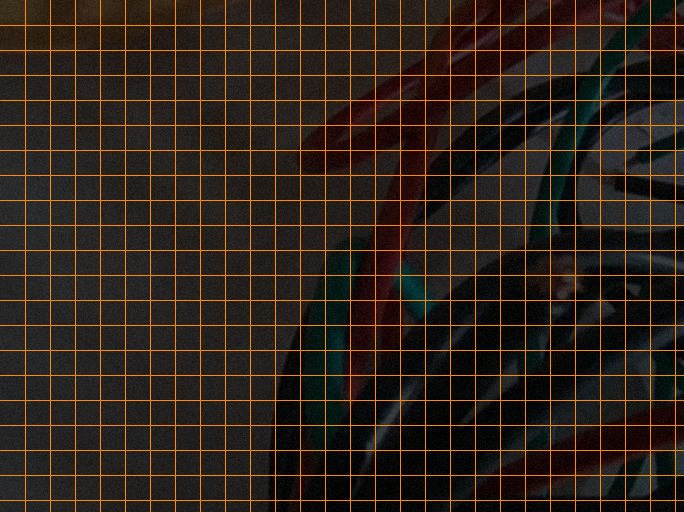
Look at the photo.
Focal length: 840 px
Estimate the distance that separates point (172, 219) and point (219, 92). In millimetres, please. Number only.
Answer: 23
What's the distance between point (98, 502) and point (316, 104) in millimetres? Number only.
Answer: 71
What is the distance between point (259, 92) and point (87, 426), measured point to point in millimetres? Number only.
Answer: 59
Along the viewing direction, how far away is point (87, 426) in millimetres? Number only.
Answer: 112
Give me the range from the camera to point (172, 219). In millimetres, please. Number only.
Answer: 125
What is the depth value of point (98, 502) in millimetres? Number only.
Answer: 110
